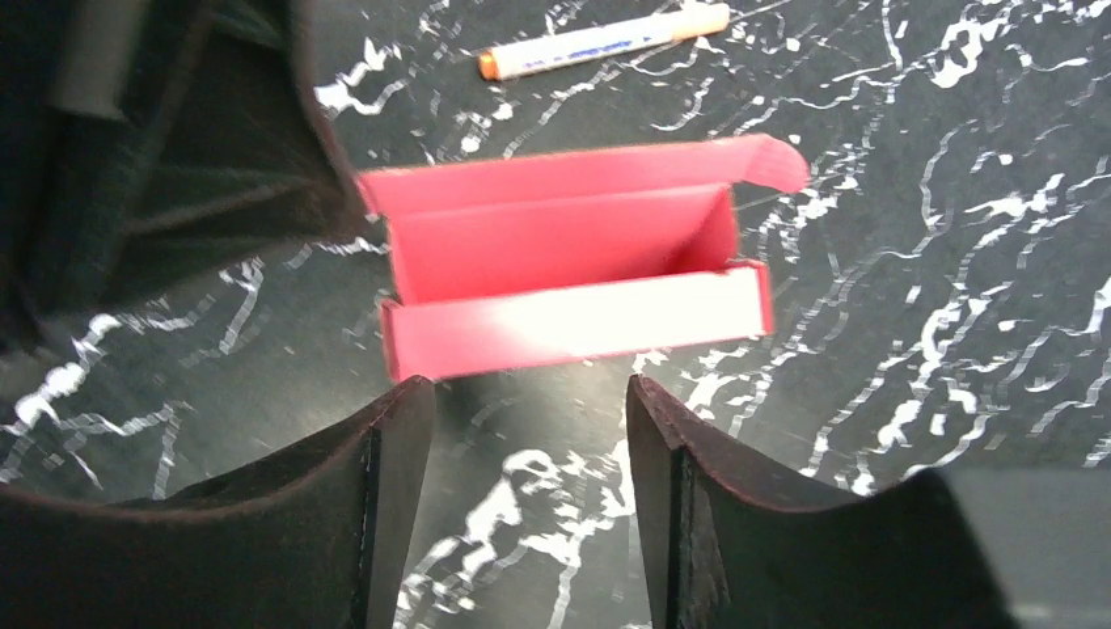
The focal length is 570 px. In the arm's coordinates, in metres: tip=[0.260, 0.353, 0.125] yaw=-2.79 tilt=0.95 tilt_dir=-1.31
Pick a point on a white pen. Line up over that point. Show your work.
White pen: pixel (526, 58)
Going straight down, the gripper lands at: (502, 377)
Offset right in the image: about 0.009 m
Offset up in the image: about 0.143 m
Image right, in the arm's axes = (cos(yaw), sin(yaw)) = (cos(-2.79), sin(-2.79)) = (-0.939, -0.344)
Image up, in the arm's axes = (-sin(yaw), cos(yaw)) = (0.344, -0.939)
Move = offset right * image right + offset up * image up = 0.009 * (-0.939, -0.344) + 0.143 * (0.344, -0.939) = (0.041, -0.137) m
Goal = tip + move = (0.260, 0.353) + (0.041, -0.137) = (0.301, 0.216) m
Distance to move = sqrt(0.041^2 + (-0.137)^2) = 0.143 m
Already lined up (within 0.02 m)? 0.143 >= 0.02, so no
